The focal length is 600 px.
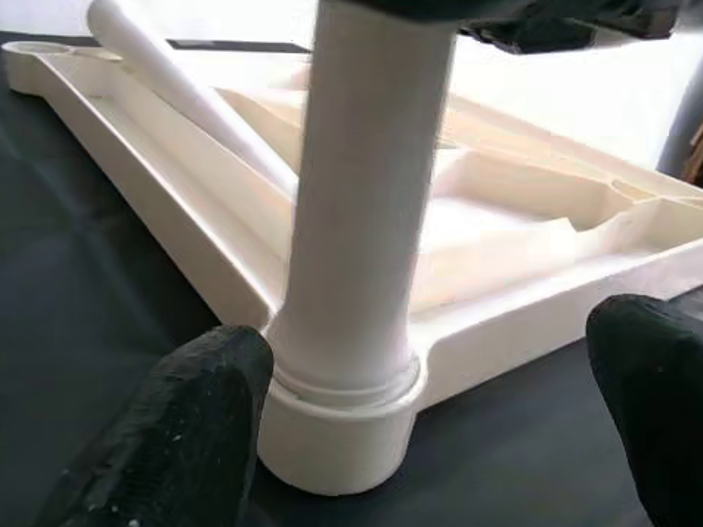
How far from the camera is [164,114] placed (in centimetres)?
41.0

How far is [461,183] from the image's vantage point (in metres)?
0.44

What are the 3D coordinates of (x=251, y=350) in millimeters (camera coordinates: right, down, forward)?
(-15, 14, 96)

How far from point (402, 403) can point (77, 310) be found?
14.8cm

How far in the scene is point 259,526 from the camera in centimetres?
17.6

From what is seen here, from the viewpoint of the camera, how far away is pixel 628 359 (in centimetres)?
8.5

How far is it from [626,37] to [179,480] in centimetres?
14.4

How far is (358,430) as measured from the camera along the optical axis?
176mm

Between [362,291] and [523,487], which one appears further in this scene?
[523,487]

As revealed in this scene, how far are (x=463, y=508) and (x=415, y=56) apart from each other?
0.14 metres

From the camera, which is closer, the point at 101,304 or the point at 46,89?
the point at 101,304

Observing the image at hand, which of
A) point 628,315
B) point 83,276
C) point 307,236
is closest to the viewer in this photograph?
point 628,315

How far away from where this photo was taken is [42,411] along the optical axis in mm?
203

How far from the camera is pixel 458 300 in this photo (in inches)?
11.47

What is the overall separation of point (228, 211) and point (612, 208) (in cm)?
26.3

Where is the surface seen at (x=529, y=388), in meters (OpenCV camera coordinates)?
(0.075, 0.053, 0.249)

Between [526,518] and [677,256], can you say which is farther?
[677,256]

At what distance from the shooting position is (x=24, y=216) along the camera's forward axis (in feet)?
1.04

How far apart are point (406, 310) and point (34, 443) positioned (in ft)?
0.40

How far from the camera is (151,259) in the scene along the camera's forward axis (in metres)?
0.29

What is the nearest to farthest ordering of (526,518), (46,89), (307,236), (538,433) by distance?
(307,236)
(526,518)
(538,433)
(46,89)

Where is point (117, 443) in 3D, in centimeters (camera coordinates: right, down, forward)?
(-2.5, 1.9, 6.7)

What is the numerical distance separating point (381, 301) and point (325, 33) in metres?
0.07
